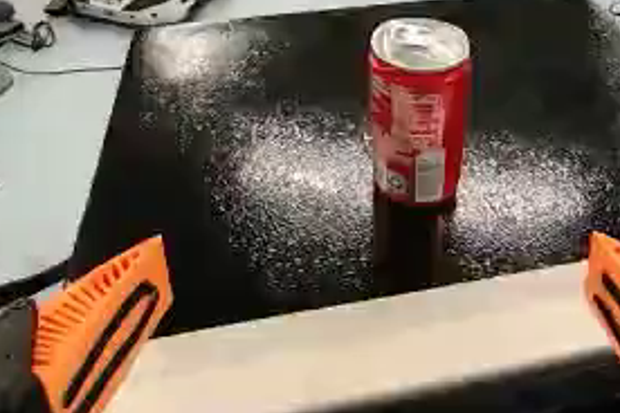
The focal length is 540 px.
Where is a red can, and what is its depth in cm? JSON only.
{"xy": [416, 54], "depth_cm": 29.0}
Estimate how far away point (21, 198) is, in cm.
141.5
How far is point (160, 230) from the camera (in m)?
0.32
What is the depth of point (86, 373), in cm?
13.4
